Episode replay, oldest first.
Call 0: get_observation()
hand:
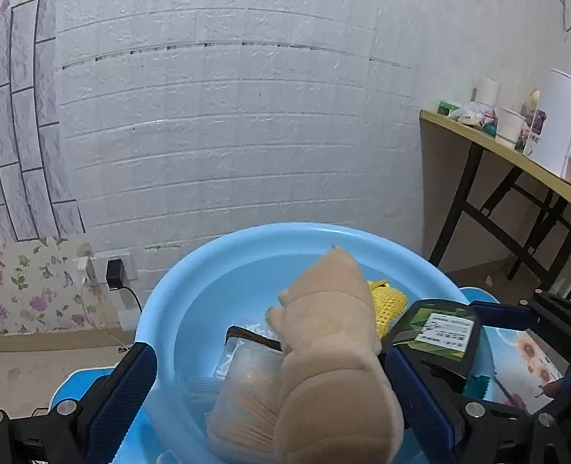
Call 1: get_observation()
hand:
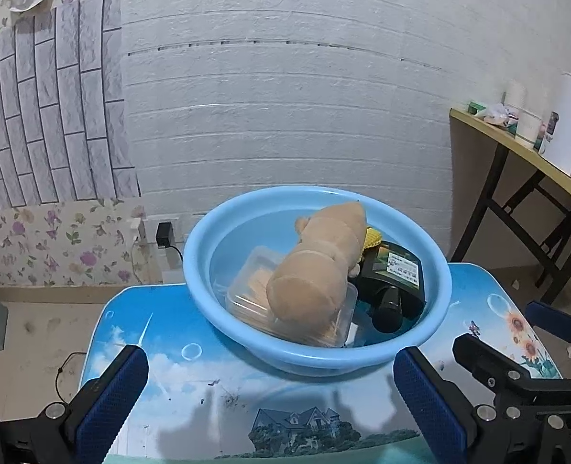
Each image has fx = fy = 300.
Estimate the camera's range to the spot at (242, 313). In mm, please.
205

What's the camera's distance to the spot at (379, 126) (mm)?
748

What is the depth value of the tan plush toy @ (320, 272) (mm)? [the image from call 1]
157

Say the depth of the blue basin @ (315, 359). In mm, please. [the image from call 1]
170

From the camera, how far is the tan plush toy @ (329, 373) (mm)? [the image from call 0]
104

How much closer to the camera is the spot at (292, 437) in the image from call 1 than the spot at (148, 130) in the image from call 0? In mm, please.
345

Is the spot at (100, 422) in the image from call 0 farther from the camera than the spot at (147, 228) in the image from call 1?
No.

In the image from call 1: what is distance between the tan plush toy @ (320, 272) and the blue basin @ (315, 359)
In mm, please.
58

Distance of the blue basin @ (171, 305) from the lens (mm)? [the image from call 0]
200

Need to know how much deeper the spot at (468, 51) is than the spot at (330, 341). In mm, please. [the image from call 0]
521

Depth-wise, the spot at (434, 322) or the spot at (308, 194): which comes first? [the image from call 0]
spot at (434, 322)

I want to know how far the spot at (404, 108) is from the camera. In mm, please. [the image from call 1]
722

